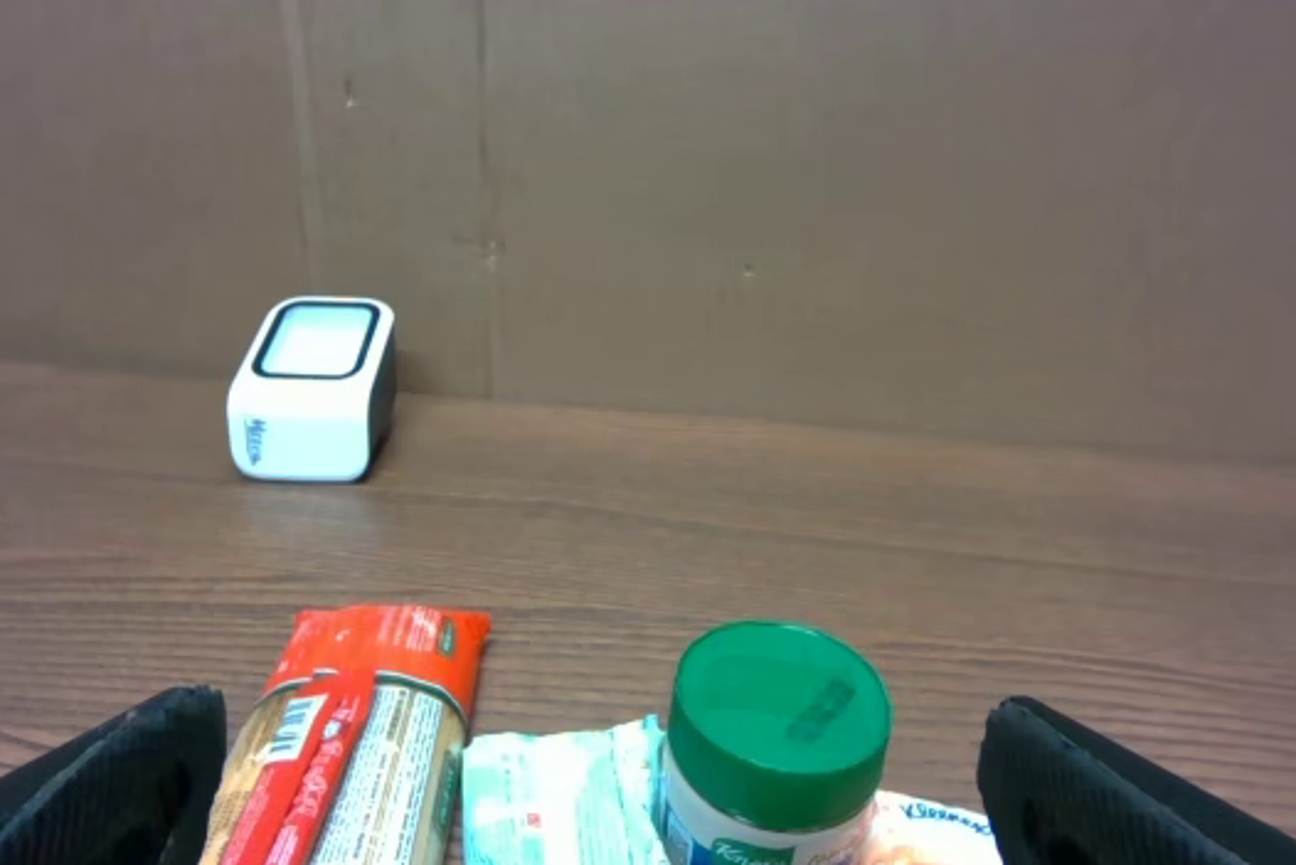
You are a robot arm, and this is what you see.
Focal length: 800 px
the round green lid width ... 6.1cm
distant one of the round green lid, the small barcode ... the small barcode
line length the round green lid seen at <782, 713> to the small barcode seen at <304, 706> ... 17.0cm
